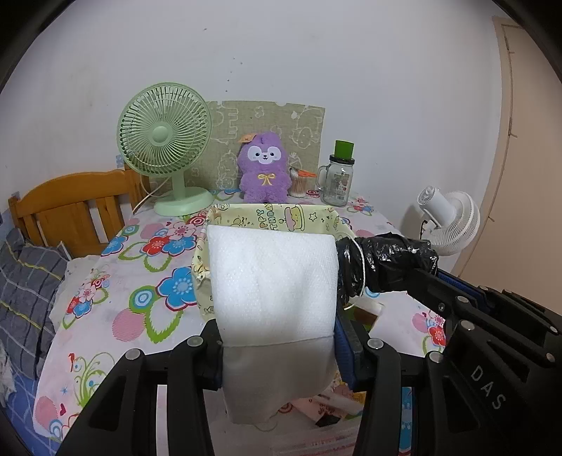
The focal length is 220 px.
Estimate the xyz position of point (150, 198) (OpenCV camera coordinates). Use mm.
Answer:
(-418, -149, 582)

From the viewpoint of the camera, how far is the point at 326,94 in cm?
54.7

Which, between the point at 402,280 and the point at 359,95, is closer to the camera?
the point at 402,280

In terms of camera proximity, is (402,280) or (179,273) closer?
(402,280)

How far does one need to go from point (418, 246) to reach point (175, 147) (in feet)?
1.489

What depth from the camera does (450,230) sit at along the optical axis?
64.0 centimetres

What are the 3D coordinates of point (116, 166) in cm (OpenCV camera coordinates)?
(-56.0, -26.3, 52.9)

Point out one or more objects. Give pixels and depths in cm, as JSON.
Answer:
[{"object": "yellow cartoon-print fabric bin", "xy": [267, 216], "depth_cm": 33.7}, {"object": "black plastic bag roll", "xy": [386, 263], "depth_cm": 12.8}, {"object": "green desk fan", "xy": [165, 140], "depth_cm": 35.6}, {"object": "purple plush toy", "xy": [265, 172], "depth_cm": 54.1}, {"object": "folded white foam sheet", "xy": [274, 291], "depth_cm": 8.7}, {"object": "green lid", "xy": [344, 150], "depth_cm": 53.0}]

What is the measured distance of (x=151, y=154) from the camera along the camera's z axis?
0.364m

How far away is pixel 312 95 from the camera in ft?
1.787

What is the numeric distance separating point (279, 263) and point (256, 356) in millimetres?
41

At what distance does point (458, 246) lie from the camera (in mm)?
609

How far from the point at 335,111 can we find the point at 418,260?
2.106 feet

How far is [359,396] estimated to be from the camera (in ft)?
0.507

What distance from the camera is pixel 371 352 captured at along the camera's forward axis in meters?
0.071

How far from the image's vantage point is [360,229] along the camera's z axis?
0.504 meters

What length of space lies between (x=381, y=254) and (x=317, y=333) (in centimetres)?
7.0

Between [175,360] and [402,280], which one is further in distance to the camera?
[402,280]
